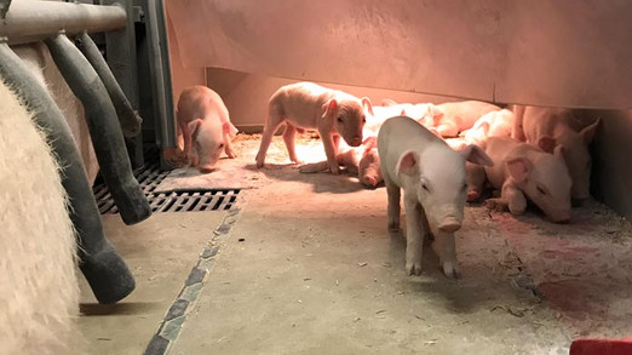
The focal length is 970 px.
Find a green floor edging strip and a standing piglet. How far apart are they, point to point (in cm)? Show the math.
Green floor edging strip: pixel (173, 321), depth ≈ 120.7 cm
Standing piglet: pixel (425, 188), depth ≈ 129.2 cm
Gap across the image ≈ 35.9 cm
Depth gap = 129.2 − 120.7 = 8.5 cm
Total distance = √(gap across the image² + depth gap²) = √(35.9² + 8.5²) = 36.9 cm
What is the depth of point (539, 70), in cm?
113.1
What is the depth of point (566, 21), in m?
1.09
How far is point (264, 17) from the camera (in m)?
1.48
